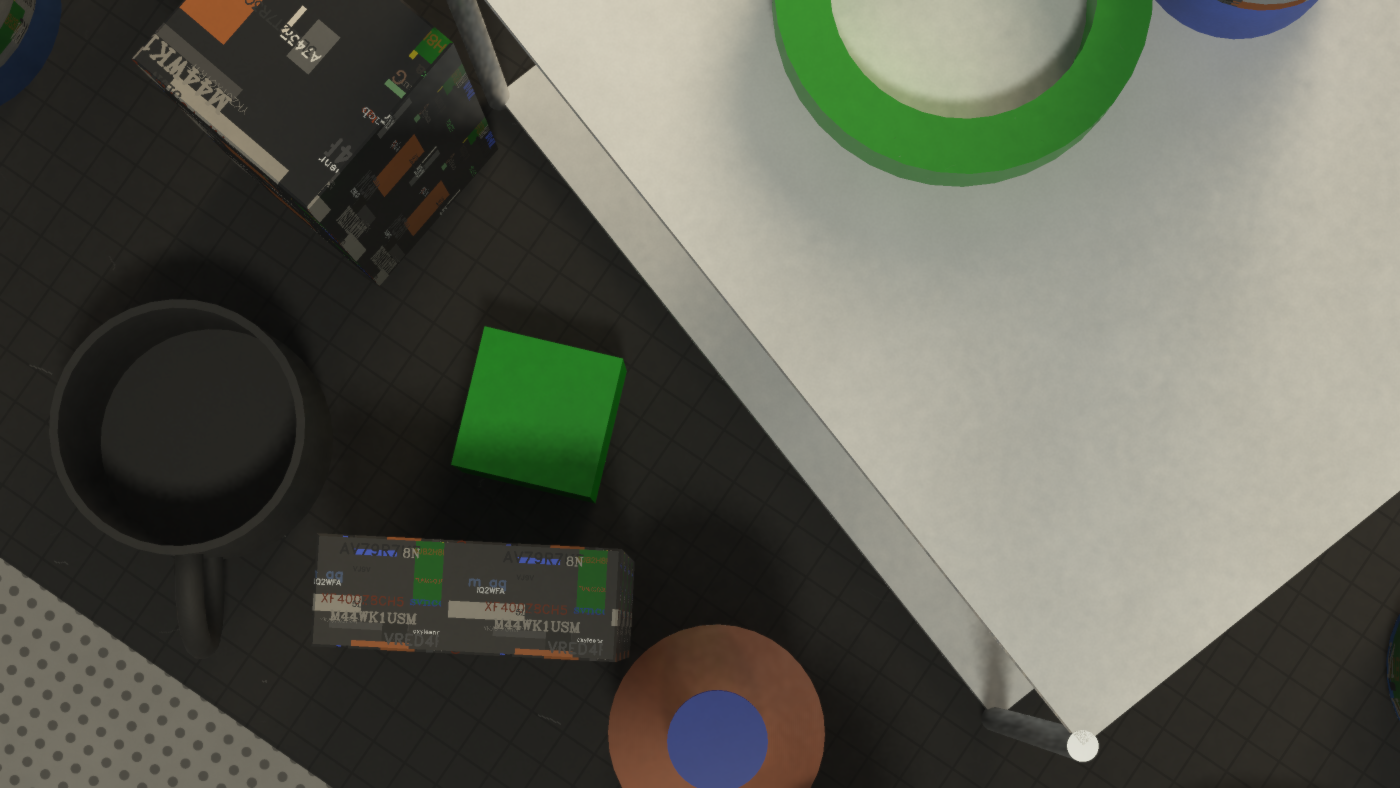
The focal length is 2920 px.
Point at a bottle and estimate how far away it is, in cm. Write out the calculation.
Pixel: (716, 714)
Opposite edges: (612, 705), (820, 705)
Apparent span = 820 - 612 = 208 px
Real span ≈ 6.6 cm
Depth = focal length · real span / apparent span = 2920 · 6.6 / 208 = 92.7 cm
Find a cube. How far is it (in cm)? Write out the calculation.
Pixel: (539, 414)
Opposite edges: (467, 397), (611, 431)
Apparent span = √((611 - 467)² + (431 - 397)²) = 148 px
Real span ≈ 5.3 cm
Depth = focal length · real span / apparent span = 2920 · 5.3 / 148 = 104.6 cm
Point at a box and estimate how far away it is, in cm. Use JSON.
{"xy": [330, 112], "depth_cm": 90.5}
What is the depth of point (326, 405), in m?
1.096
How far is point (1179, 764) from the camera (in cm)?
108.9
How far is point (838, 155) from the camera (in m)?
0.847
